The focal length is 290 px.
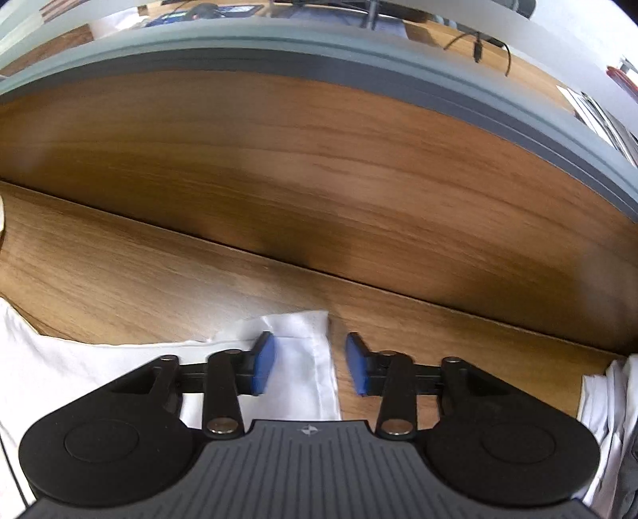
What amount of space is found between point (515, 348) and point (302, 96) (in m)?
0.20

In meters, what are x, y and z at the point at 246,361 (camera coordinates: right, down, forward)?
(-0.021, 0.030, 0.096)

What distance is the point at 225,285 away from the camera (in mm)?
185

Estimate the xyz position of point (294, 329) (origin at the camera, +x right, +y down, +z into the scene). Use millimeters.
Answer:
(-9, 33, 171)

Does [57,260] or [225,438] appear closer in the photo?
[225,438]

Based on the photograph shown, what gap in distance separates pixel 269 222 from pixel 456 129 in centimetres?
10.4

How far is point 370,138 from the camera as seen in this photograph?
0.09 meters

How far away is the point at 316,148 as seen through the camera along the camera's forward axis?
9.9 cm

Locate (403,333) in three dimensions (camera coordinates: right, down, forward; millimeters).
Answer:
(56, 38, 174)

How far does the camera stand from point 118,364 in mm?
151

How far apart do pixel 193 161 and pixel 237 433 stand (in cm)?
11.5

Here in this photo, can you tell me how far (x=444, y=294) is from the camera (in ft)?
0.54

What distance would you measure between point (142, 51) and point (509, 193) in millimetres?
138

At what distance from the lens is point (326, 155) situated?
101 mm

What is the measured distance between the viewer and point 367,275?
173 mm

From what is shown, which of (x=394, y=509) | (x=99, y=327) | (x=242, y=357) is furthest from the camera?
(x=99, y=327)

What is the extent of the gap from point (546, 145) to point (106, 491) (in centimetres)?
13.3

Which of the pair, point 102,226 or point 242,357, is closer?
point 242,357

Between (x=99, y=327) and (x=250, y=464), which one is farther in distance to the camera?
(x=99, y=327)

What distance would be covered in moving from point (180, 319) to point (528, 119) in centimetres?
19.8

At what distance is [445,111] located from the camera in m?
0.07

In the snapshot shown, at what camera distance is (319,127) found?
90 millimetres

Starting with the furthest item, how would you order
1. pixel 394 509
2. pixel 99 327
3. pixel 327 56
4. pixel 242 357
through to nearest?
pixel 99 327, pixel 242 357, pixel 327 56, pixel 394 509
